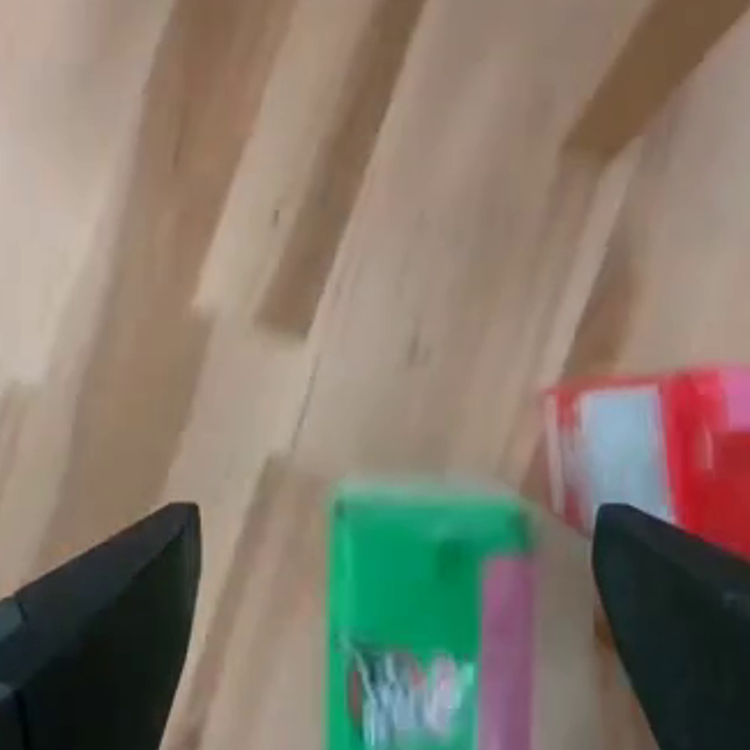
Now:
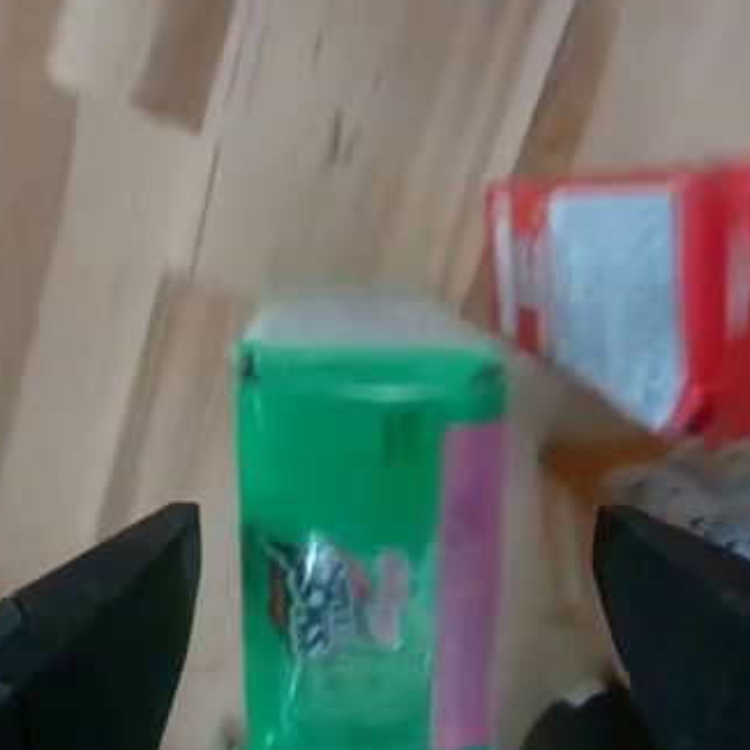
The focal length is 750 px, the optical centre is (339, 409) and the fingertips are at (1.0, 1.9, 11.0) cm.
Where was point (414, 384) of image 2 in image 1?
[458, 522]
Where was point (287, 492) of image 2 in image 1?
[363, 604]
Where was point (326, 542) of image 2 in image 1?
[393, 644]
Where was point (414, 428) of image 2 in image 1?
[459, 555]
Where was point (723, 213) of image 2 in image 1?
[692, 405]
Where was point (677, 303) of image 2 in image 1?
[664, 474]
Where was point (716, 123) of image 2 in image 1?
[737, 339]
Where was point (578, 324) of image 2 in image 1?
[602, 494]
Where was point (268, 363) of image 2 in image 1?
[353, 504]
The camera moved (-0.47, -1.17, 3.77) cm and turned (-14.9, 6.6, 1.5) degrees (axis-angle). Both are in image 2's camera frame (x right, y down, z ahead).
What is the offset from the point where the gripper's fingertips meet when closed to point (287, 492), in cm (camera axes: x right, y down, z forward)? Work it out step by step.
Same point in image 1: (363, 604)
Lens distortion: small
Without the rotation = (363, 604) rotated by (14.9, -6.6, -1.5) degrees = (279, 405)
Parallax in y = 405 - 492 = -87 px
Pixels from centre = 405 - 409 = -4 px
Depth = (focal length · move down - pixels from centre · move ahead) / parallax = (750 · (-1.17) - (-4) · 3.77) / (-87) = (-877.5 - (-15.08)) / (-87) = -862.42 / (-87) = 9.9 cm
Right of the camera = (x - centre x) · depth / focal length = (287 - 339) · 9.9 / 750 = -0.7 cm
Down from the camera = (y - centre y) · depth / focal length = (492 - 409) · 9.9 / 750 = 1.1 cm
From the fingertips = (right, down, depth) - fingertips = (-0.7, 1.1, 9.9) - (1.0, 1.9, 11.0) = (-1.7, -0.8, -1.1) cm
If I closed now, would that point be between the fingertips? maybe
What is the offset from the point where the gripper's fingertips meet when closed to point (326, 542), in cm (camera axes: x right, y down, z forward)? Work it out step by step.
Same point in image 1: (393, 644)
Lens distortion: small
Without the rotation = (393, 644) rotated by (14.9, -6.6, -1.5) degrees = (309, 441)
Parallax in y = 441 - 542 = -101 px
Pixels from centre = 441 - 409 = 32 px
Depth = (focal length · move down - pixels from centre · move ahead) / parallax = (750 · (-1.17) - 32 · 3.77) / (-101) = (-877.5 - 120.64) / (-101) = -998.14 / (-101) = 9.9 cm
Right of the camera = (x - centre x) · depth / focal length = (326 - 339) · 9.9 / 750 = -0.2 cm
Down from the camera = (y - centre y) · depth / focal length = (542 - 409) · 9.9 / 750 = 1.8 cm
From the fingertips = (right, down, depth) - fingertips = (-0.2, 1.8, 9.9) - (1.0, 1.9, 11.0) = (-1.2, -0.1, -1.1) cm
If I closed now, would that point be between the fingertips? yes
